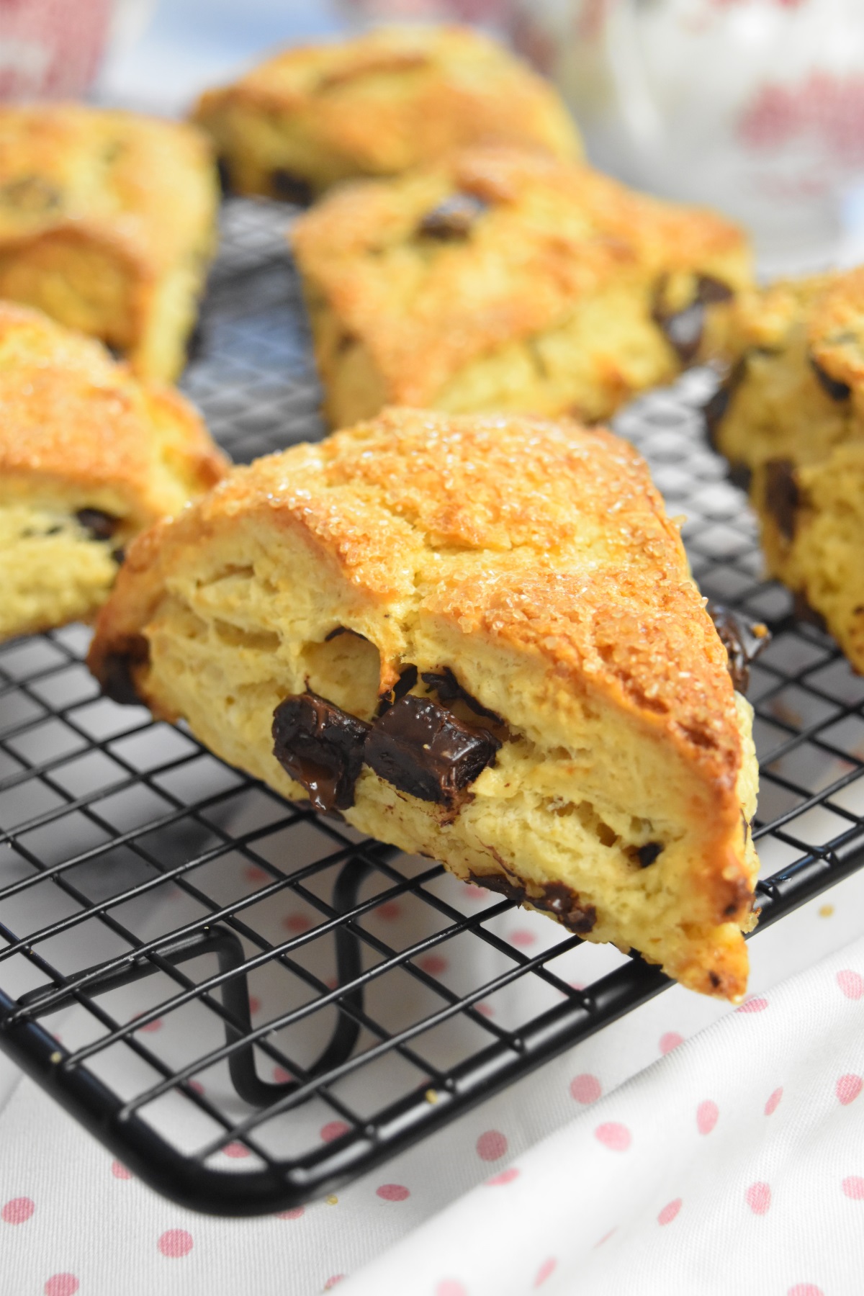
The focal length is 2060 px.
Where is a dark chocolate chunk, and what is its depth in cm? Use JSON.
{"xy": [428, 751], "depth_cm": 28.0}
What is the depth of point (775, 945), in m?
0.315
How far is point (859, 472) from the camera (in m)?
0.343
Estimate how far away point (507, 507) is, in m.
0.303
